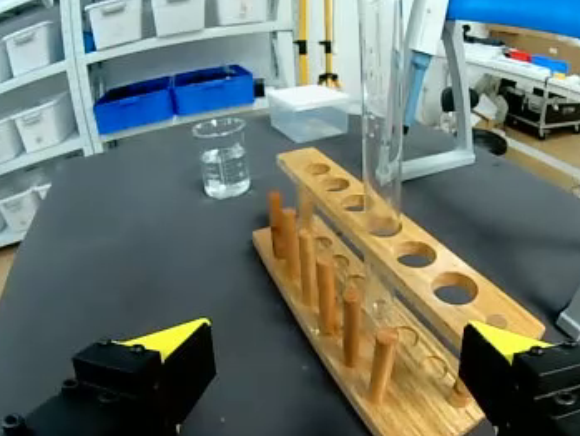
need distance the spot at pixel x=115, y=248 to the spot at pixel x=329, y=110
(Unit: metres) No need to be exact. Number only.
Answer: 0.39
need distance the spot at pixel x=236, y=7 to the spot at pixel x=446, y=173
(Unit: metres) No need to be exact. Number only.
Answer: 1.51
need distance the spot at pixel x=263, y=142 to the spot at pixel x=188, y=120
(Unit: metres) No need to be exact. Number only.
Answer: 1.25
